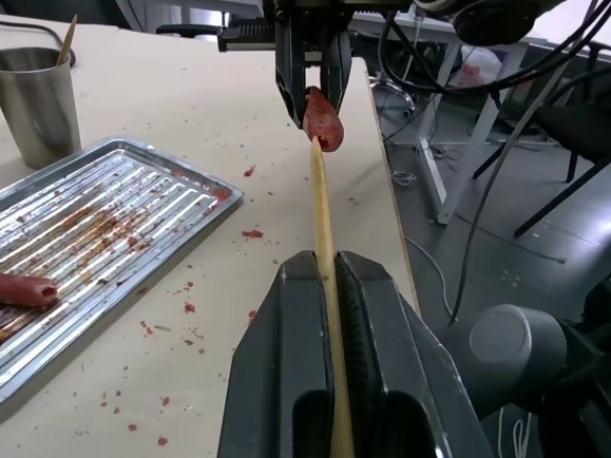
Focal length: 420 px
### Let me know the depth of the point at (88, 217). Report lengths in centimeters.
roughly 29.5 cm

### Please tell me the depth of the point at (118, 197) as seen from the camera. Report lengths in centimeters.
roughly 31.9 cm

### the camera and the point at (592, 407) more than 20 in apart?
nope

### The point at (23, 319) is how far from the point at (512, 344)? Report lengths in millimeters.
roughly 383 mm

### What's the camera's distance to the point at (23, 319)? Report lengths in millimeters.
roughly 219 mm

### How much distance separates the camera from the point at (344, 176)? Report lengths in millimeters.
roughly 395 mm

